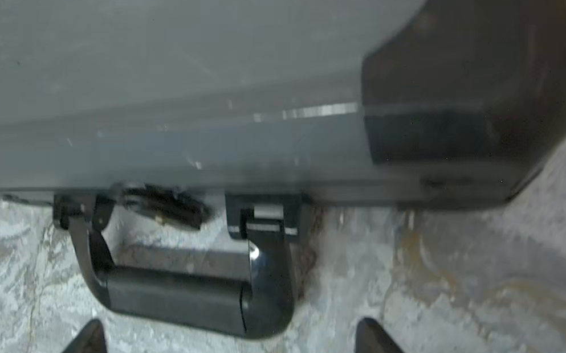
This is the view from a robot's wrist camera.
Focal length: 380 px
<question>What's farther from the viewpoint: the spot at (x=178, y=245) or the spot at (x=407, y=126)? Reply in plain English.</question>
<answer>Of the spot at (x=178, y=245) and the spot at (x=407, y=126), the one sitting further away is the spot at (x=178, y=245).</answer>
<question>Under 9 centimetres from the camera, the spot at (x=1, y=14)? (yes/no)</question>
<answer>No</answer>
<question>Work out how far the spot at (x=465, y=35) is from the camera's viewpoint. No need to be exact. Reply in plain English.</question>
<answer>Along the camera's viewing axis, the spot at (x=465, y=35) is 10 centimetres out.</answer>
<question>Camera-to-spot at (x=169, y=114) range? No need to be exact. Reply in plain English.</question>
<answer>The camera sees the spot at (x=169, y=114) at a depth of 14 centimetres.</answer>
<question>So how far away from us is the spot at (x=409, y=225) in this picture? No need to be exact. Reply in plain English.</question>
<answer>The picture puts the spot at (x=409, y=225) at a depth of 19 centimetres.</answer>
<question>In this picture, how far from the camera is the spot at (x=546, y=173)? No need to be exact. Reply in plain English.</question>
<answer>The camera depth at the spot at (x=546, y=173) is 18 centimetres.</answer>
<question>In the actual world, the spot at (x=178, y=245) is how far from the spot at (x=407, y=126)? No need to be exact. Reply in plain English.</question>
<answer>Going straight from the spot at (x=178, y=245) to the spot at (x=407, y=126) covers 17 centimetres.</answer>
